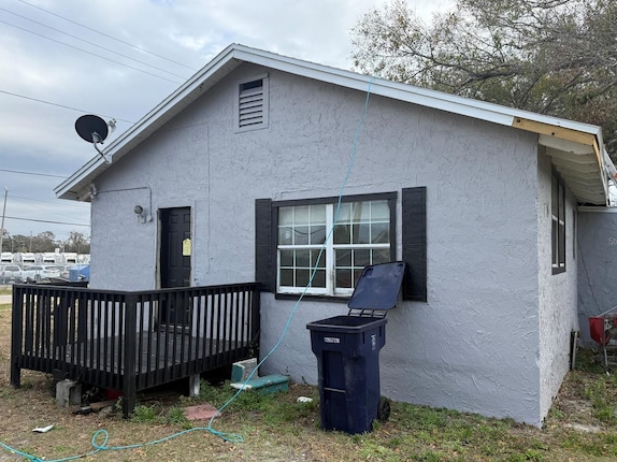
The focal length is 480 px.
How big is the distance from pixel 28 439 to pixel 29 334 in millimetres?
2042

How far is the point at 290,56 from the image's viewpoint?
649 cm

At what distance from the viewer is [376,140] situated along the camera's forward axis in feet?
20.0

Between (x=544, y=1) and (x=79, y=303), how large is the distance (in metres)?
12.3

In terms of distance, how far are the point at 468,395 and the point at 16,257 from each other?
5102 cm

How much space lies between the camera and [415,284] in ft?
18.6

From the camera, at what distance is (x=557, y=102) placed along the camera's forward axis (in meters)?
12.7

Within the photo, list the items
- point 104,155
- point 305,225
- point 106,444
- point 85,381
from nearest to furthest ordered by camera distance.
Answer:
point 106,444
point 85,381
point 305,225
point 104,155

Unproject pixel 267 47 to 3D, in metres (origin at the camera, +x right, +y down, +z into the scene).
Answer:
(-0.59, -2.59, 6.84)

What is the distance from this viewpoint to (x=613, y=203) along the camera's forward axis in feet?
40.7

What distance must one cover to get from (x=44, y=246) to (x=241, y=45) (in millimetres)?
68694

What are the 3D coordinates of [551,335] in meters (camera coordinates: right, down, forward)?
(2.99, 1.29, 5.90)

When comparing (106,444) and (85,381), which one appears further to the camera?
(85,381)

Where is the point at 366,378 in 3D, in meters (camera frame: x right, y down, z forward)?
(0.55, 1.41, 4.56)

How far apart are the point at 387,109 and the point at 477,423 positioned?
12.4 ft

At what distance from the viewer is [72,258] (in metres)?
52.4

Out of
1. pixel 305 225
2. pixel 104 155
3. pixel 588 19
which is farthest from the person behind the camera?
pixel 588 19

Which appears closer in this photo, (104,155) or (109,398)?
(109,398)

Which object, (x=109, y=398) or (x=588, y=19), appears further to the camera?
(x=588, y=19)

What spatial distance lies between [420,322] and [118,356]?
3426mm

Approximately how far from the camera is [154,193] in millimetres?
8075

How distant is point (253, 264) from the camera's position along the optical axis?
276 inches

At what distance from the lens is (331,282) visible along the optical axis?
6306 millimetres
